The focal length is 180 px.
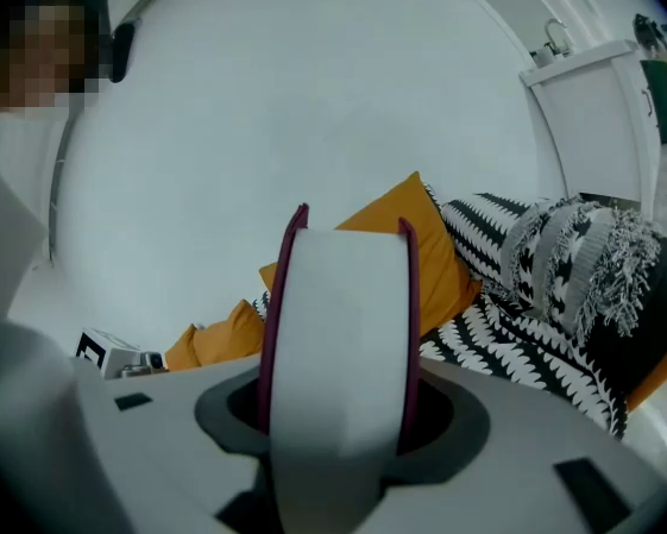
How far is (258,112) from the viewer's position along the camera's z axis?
1.614 ft

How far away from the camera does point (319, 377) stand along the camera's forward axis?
67 millimetres

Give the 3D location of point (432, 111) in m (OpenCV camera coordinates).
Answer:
(0.337, -0.544, 0.451)

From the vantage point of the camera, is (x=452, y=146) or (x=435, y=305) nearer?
(x=435, y=305)

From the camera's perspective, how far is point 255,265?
0.69m

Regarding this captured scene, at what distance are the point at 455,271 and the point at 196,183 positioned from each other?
94.4 cm

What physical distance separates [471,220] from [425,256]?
0.458 ft

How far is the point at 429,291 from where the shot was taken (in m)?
0.39

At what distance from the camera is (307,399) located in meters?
0.07

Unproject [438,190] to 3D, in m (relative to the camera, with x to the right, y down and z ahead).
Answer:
(0.369, -0.270, 0.548)

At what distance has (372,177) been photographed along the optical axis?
556 millimetres

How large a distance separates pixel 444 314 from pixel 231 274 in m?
0.78

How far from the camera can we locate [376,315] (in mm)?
74

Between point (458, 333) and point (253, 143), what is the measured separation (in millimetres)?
835

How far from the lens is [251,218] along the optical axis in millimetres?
631

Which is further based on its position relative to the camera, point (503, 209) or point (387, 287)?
point (503, 209)

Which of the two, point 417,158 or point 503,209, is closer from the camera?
point 503,209

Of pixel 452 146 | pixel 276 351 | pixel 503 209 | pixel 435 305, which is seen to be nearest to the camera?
pixel 276 351

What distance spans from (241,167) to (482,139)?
2.963ft

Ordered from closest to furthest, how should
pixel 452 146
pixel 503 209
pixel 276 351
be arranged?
pixel 276 351
pixel 503 209
pixel 452 146

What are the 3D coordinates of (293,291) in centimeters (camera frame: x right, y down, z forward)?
(-1.7, 1.1, 7.6)

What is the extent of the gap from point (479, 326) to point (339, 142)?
2.147 ft

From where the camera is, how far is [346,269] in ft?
0.26
